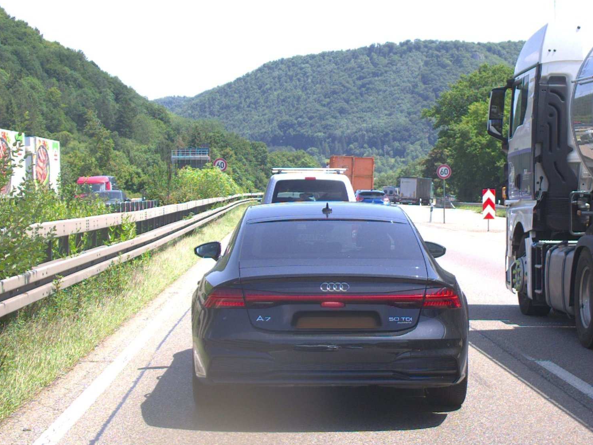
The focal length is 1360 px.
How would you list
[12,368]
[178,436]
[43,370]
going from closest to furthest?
[178,436]
[12,368]
[43,370]

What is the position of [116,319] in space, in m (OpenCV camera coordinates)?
(-1.90, 1.02, 14.48)

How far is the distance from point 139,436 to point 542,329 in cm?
736

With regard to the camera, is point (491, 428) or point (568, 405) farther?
point (568, 405)

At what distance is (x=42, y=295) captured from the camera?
12.8 meters

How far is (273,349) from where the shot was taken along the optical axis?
8.22m

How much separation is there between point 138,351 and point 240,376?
14.7ft

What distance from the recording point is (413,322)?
828 centimetres

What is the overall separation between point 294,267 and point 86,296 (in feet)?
20.2

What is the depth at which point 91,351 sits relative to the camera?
1214 centimetres

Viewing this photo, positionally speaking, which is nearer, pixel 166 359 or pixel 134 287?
pixel 166 359

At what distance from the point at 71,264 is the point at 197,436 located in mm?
6418

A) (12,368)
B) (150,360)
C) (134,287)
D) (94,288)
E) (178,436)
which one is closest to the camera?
(178,436)

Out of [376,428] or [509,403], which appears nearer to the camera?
[376,428]

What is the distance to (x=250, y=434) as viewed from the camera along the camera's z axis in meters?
8.36

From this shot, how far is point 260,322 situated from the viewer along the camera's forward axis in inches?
327

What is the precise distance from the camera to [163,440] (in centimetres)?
811

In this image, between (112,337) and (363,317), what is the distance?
5.61m

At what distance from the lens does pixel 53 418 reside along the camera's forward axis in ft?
29.1

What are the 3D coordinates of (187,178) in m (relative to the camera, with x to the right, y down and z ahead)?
(-4.35, -1.75, 54.66)

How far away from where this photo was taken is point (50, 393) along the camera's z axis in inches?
395

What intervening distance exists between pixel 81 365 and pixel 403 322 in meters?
4.04

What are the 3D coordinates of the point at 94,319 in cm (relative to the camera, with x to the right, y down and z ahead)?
(-203, 97, 1374)
